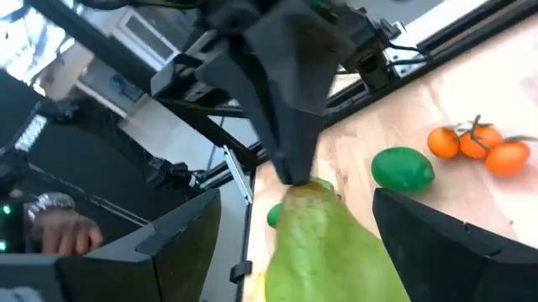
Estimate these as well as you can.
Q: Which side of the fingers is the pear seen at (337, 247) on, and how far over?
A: Right 2.0 centimeters.
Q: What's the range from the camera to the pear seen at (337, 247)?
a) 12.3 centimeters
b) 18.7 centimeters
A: a)
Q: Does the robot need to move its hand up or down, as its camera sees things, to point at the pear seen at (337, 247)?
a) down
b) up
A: a)
